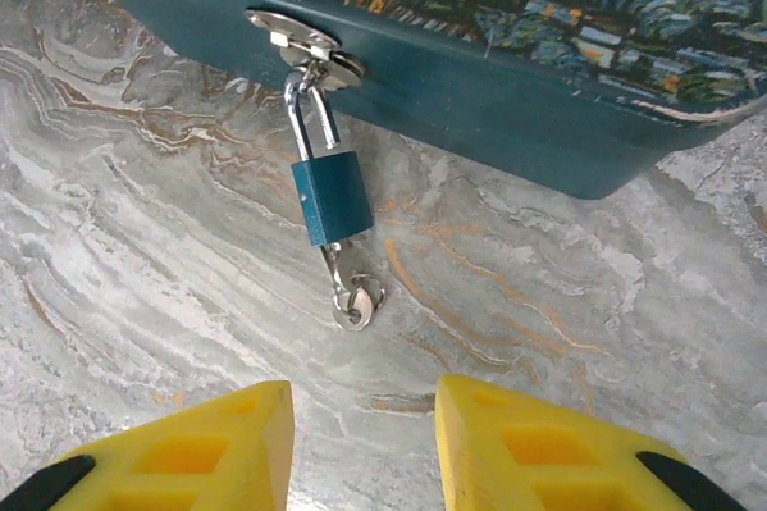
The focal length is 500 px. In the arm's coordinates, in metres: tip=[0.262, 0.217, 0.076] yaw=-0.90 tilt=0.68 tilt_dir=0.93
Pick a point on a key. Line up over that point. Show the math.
Key: pixel (354, 296)
Spot straight below the gripper: (406, 370)
Gap right in the image ≈ -0.016 m
Gap up in the image ≈ 0.023 m
Image right, in the arm's axes = (cos(yaw), sin(yaw)) = (cos(-0.90), sin(-0.90)) = (0.622, -0.783)
Image up, in the arm's axes = (-sin(yaw), cos(yaw)) = (0.783, 0.622)
Move = gap right × image right + gap up × image up = -0.016 × (0.622, -0.783) + 0.023 × (0.783, 0.622) = (0.008, 0.027) m
Goal = tip + move = (0.262, 0.217) + (0.008, 0.027) = (0.270, 0.244) m
Distance to move = √(0.008² + 0.027²) = 0.028 m
Already lined up (within 0.02 m)? 0.028 ≥ 0.02, so no
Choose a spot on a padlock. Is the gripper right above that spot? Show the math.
Padlock: pixel (331, 195)
Spot straight below the gripper: (406, 370)
Gap right in the image ≈ -0.016 m
Gap up in the image ≈ 0.050 m
Image right, in the arm's axes = (cos(yaw), sin(yaw)) = (cos(-0.90), sin(-0.90)) = (0.622, -0.783)
Image up, in the arm's axes = (-sin(yaw), cos(yaw)) = (0.783, 0.622)
Move = gap right × image right + gap up × image up = -0.016 × (0.622, -0.783) + 0.050 × (0.783, 0.622) = (0.029, 0.044) m
Goal = tip + move = (0.262, 0.217) + (0.029, 0.044) = (0.291, 0.261) m
Distance to move = √(0.029² + 0.044²) = 0.053 m
Lined up (within 0.02 m)? 0.053 ≥ 0.02, so no
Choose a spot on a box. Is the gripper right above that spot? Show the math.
Box: pixel (485, 97)
Spot straight below the gripper: (406, 370)
Gap right in the image ≈ 0.027 m
Gap up in the image ≈ 0.059 m
Image right, in the arm's axes = (cos(yaw), sin(yaw)) = (cos(-0.90), sin(-0.90)) = (0.622, -0.783)
Image up, in the arm's axes = (-sin(yaw), cos(yaw)) = (0.783, 0.622)
Move = gap right × image right + gap up × image up = 0.027 × (0.622, -0.783) + 0.059 × (0.783, 0.622) = (0.063, 0.016) m
Goal = tip + move = (0.262, 0.217) + (0.063, 0.016) = (0.325, 0.233) m
Distance to move = √(0.063² + 0.016²) = 0.065 m
Lined up (within 0.02 m)? 0.065 ≥ 0.02, so no
